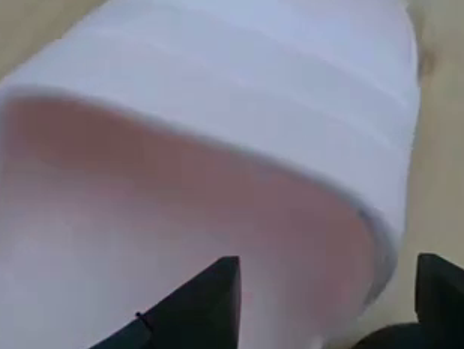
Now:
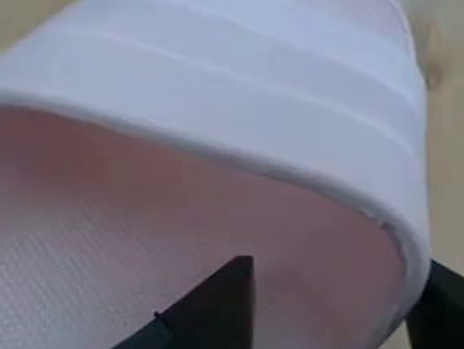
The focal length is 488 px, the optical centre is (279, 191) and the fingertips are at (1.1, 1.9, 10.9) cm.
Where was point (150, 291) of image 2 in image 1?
[158, 265]
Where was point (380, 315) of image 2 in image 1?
[357, 291]
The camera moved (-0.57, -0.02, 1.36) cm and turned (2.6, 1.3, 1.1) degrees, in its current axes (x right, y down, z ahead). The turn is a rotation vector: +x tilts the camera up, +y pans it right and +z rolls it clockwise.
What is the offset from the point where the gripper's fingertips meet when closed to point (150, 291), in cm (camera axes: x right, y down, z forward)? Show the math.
Same point in image 1: (158, 265)
Lens distortion: small
With the camera's turn undone = (158, 265) rotated by (-2.6, -1.3, -1.1) degrees = (147, 291)
Disparity in x = 147 − 150 = -3 px, too small to triangulate
Depth by eye ≈ 11.0 cm
Right of the camera = (x − centre x) × depth ÷ focal length = (150 − 279) × 11.0 ÷ 488 = -2.9 cm
Down from the camera = (y − centre y) × depth ÷ focal length = (291 − 191) × 11.0 ÷ 488 = 2.3 cm
Offset = (right, down, depth) − fingertips = (-2.9, 2.3, 11.0) − (1.1, 1.9, 10.9) = (-4.0, 0.4, 0.1) cm
Would the fingertips close on that exact spot? maybe
